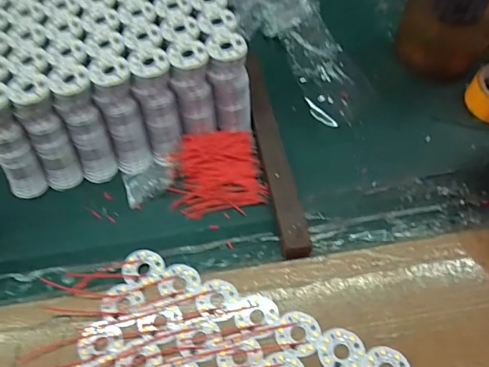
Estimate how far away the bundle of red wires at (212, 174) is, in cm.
35.4
